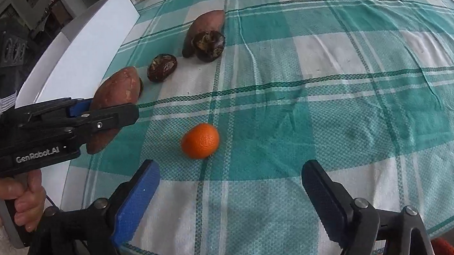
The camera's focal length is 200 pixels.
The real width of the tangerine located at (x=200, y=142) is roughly 0.03 meters.
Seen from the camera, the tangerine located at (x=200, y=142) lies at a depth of 0.16 meters.
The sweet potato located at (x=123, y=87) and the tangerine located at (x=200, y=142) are 0.08 meters apart.
